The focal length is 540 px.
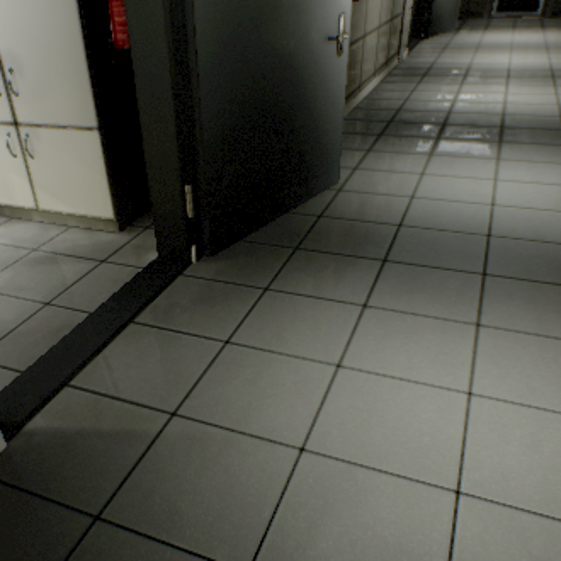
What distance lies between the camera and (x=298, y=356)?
2303mm

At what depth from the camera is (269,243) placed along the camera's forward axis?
3.28 m

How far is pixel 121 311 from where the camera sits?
2.55m

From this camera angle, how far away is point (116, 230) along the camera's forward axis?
342 cm

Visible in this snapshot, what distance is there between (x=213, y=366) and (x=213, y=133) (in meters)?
1.23

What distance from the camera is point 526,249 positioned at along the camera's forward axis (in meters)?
3.20

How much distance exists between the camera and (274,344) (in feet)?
7.80

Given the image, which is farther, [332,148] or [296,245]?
[332,148]

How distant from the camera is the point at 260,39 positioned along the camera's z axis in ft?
9.62

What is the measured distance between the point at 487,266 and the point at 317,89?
147cm

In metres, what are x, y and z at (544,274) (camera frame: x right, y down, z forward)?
(1.32, -0.01, 2.94)

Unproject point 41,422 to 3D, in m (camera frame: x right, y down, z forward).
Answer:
(-0.90, 0.53, 1.91)

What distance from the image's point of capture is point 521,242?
3.28m

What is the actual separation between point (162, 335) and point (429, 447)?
1.23 meters

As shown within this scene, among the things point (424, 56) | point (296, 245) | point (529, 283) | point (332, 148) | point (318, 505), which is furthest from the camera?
point (424, 56)

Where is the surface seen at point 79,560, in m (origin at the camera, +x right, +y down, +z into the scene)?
(-0.58, 0.80, 1.42)

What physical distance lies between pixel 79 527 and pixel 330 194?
2955 mm

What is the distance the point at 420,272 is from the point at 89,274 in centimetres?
178

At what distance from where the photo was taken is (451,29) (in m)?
11.6

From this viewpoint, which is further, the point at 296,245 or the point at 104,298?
the point at 296,245

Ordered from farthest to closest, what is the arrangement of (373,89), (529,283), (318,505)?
(373,89)
(529,283)
(318,505)

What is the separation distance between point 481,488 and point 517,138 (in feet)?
13.5
